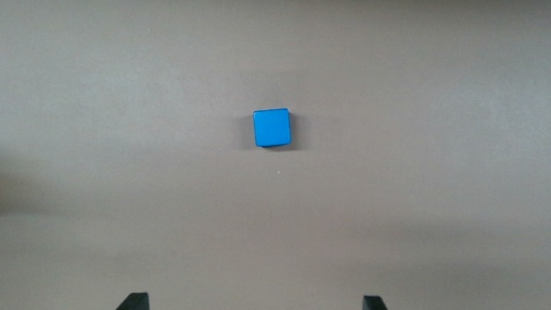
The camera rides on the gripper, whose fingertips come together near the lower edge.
the bright blue plain cube seen at <272, 122> range from camera	0.508 metres.
the bright blue plain cube seen at <272, 122> above/below tool axis (wrist cam)	0.087 metres up.
